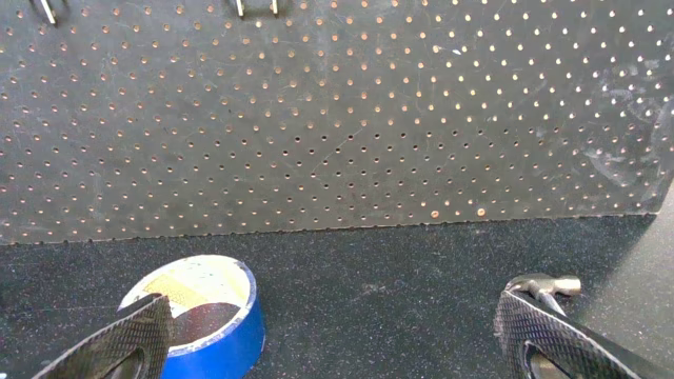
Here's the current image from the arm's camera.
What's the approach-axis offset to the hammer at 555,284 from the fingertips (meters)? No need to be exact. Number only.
0.15
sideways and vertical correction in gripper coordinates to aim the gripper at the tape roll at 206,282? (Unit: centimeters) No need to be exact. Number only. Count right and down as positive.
-11, +13
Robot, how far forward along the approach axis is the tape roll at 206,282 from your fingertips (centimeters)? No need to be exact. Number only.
14
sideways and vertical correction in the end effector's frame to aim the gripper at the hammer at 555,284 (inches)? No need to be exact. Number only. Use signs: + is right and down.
+7, +5
